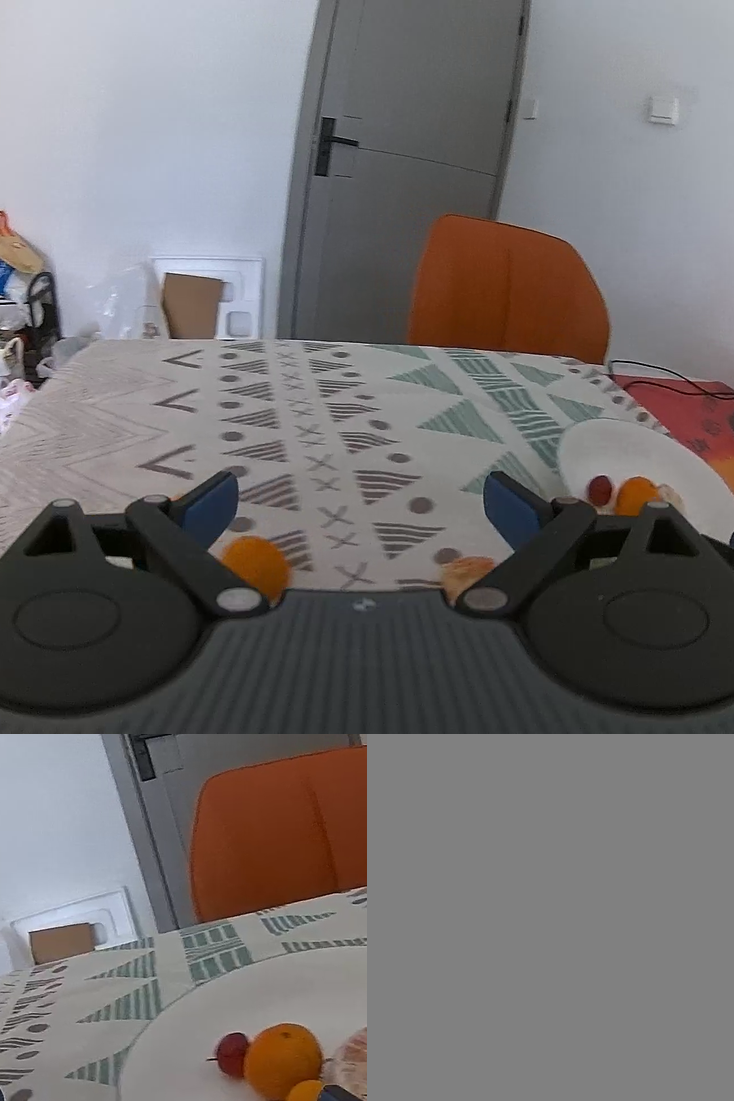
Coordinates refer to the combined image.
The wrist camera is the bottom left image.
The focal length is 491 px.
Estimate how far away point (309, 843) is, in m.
0.76
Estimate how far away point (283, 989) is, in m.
0.32
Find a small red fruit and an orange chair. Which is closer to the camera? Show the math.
Small red fruit: pixel (232, 1052), depth ≈ 27.2 cm
Orange chair: pixel (330, 826), depth ≈ 75.8 cm
Compare the depths: 27.2 < 75.8
Closer: small red fruit
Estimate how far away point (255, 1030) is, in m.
0.30
